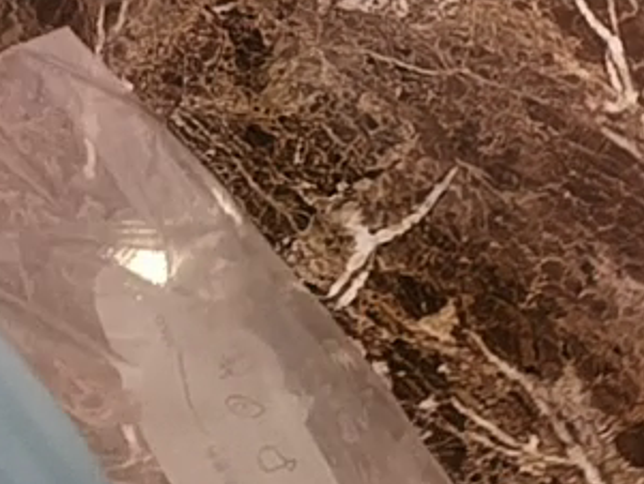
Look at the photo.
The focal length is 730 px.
**how far between the spot at pixel x=606, y=86 and the spot at pixel x=568, y=410
1. 8 centimetres
2. 14 centimetres
3. 5 centimetres
4. 3 centimetres**
2.

**Estimate, in the real 3D scene, the distance from the spot at pixel x=563, y=322 to the spot at pixel x=118, y=41.
1. 22 centimetres
2. 35 centimetres
3. 56 centimetres**
1.

**Of the spot at pixel x=118, y=41 and the spot at pixel x=634, y=281, which one is farther from the camera?
1. the spot at pixel x=118, y=41
2. the spot at pixel x=634, y=281**
1.

**Could you estimate how far the spot at pixel x=568, y=410 is from the camera?
1. 25 centimetres
2. 38 centimetres**
1.

**Which is closer to where the photo was taken from, the spot at pixel x=527, y=392 or the spot at pixel x=606, y=86?
1. the spot at pixel x=527, y=392
2. the spot at pixel x=606, y=86**
1.

**How far away does the spot at pixel x=561, y=275 sit from the point where this was shot?
1. 13 centimetres
2. 26 centimetres**
2.

**For this image, determine the depth of the spot at pixel x=563, y=322.
1. 26 centimetres
2. 56 centimetres
3. 123 centimetres
4. 270 centimetres**
1.

**So how far is the spot at pixel x=561, y=275 from the spot at pixel x=634, y=281? A rough figure will do.**
3 centimetres

